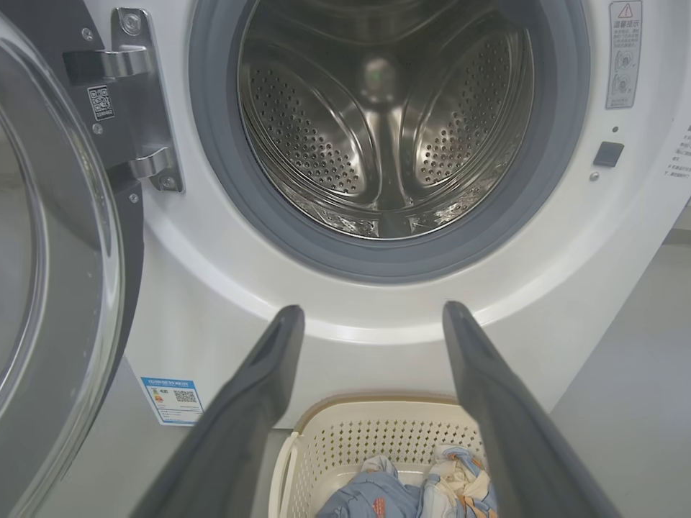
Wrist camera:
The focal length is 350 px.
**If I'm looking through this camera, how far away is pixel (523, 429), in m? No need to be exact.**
Approximately 0.07 m

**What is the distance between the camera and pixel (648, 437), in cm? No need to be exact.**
Approximately 55 cm

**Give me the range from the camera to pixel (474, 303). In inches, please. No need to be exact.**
Approximately 16 in

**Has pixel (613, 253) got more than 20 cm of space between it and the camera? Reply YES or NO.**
YES

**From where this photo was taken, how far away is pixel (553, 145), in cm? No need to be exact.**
Approximately 29 cm

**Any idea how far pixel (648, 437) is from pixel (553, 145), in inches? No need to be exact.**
Approximately 23 in

